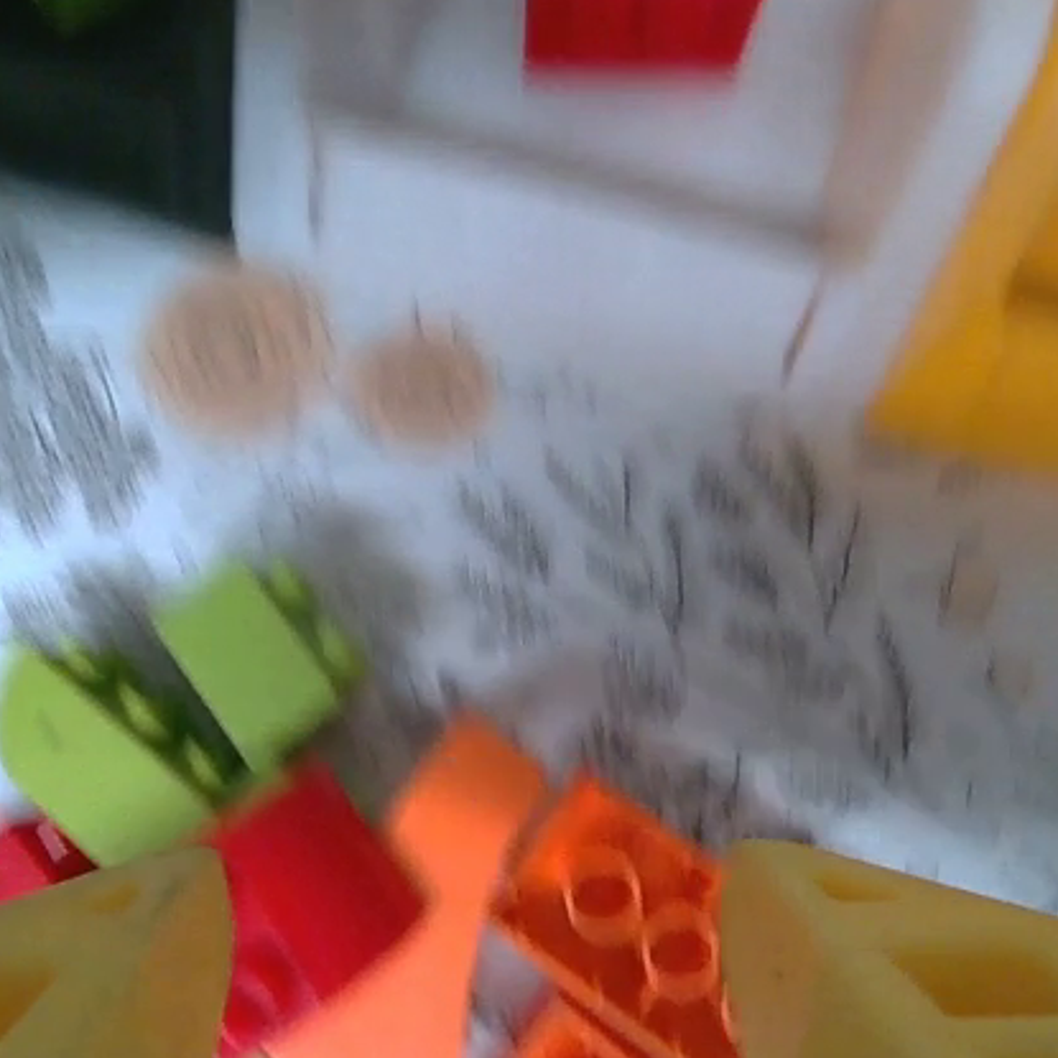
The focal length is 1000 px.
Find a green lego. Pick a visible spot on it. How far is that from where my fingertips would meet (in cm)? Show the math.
Where the fingertips would meet: pixel (476, 890), depth ≈ 9.3 cm
Green lego: pixel (271, 666), depth ≈ 17.2 cm
Forward = object depth − fingertip depth = 17.2 − 9.3 = 7.9 cm
Right of the fingertips ≈ -3.4 cm
Down from the fingertips ≈ -0.9 cm
Straight-line distance = √(forward² + right² + down²) = √(7.9² + (-3.4)² + (-0.9)²) = 8.6 cm
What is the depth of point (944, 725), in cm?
19.6
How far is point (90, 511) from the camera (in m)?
0.211
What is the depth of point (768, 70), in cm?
22.4
